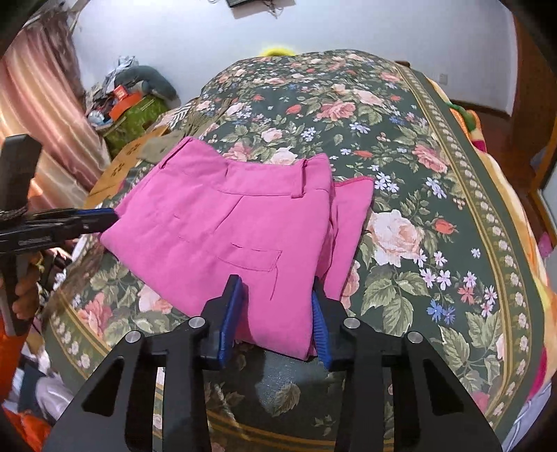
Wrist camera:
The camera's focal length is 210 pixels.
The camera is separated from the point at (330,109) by 29.2cm.
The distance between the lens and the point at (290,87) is 35.6cm.
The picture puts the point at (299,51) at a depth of 107.6cm.
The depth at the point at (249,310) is 10.9cm.
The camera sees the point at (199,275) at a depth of 12.9cm.
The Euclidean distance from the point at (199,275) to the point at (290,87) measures 39.4cm.
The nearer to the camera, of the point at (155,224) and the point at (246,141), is the point at (155,224).
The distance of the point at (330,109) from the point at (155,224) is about 29.7cm.
